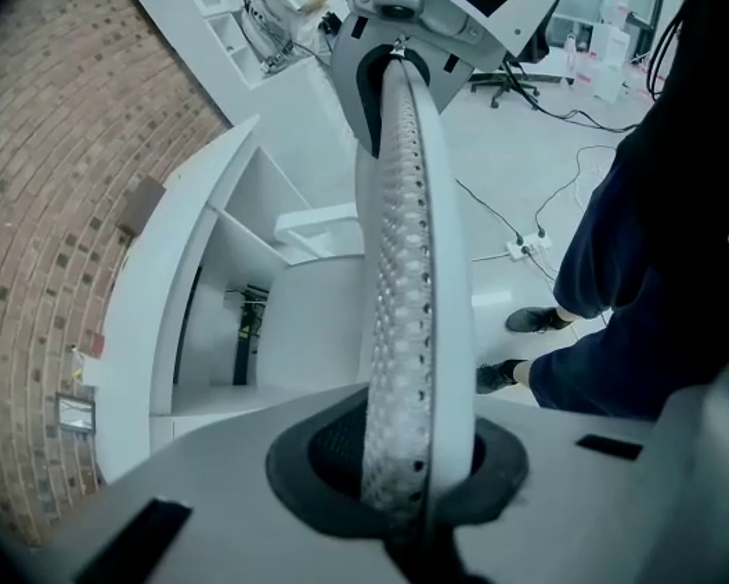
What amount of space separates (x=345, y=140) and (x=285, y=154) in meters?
0.412

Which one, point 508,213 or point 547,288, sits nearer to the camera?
point 547,288

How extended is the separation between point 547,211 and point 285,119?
1548 millimetres

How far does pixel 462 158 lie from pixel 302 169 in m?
1.093

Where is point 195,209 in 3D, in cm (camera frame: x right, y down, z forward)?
(-40.3, -18.7, 40.5)

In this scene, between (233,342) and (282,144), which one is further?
(282,144)

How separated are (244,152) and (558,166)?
5.316 feet

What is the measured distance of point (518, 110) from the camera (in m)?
1.067

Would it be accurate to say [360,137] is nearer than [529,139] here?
Yes

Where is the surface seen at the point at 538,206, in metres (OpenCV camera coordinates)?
(0.897, -0.438, 0.815)

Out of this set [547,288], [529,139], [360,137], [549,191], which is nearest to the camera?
[360,137]

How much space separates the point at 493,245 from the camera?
0.844m

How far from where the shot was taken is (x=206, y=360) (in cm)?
78.6

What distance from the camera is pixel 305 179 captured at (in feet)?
4.635

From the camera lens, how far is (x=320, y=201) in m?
1.320

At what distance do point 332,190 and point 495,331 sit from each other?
1.272 m

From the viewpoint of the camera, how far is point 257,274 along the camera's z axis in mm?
872

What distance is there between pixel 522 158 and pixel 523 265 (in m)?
0.776

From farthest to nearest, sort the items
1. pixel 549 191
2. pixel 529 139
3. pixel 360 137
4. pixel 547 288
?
pixel 529 139
pixel 549 191
pixel 547 288
pixel 360 137

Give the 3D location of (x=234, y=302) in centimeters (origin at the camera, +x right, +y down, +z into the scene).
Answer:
(-67.9, 5.9, 101.1)

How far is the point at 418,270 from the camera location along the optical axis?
6.7 centimetres

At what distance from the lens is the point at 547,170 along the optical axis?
2.793 ft

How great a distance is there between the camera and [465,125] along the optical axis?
1164 mm
